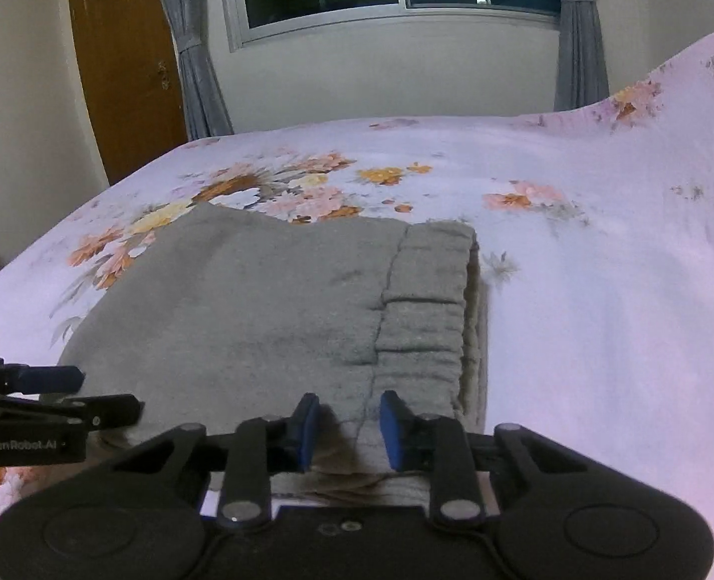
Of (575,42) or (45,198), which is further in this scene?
(45,198)

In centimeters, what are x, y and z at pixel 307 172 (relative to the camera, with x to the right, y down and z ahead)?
(-8.0, -19.3, 58.7)

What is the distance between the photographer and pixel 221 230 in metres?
0.314

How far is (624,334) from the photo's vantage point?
0.706 feet

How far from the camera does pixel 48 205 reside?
68.18 inches

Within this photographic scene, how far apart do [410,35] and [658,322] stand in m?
1.731

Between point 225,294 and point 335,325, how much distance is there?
0.350ft

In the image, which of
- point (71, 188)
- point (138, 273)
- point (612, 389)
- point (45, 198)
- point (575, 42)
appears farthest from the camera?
point (71, 188)

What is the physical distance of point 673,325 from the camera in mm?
210

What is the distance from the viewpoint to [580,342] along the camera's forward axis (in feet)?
0.712

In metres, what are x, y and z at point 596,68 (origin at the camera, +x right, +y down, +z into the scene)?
(1.073, -1.024, 1.194)

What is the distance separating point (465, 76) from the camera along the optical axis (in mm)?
1488

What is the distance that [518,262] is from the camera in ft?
0.984

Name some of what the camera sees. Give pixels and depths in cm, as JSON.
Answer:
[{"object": "folded pants", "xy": [242, 317], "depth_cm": 23.2}]

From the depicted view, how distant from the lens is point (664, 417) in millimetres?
156

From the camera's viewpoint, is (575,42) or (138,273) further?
(575,42)

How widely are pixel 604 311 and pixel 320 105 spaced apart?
177.8cm

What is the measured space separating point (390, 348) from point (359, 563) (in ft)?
0.403
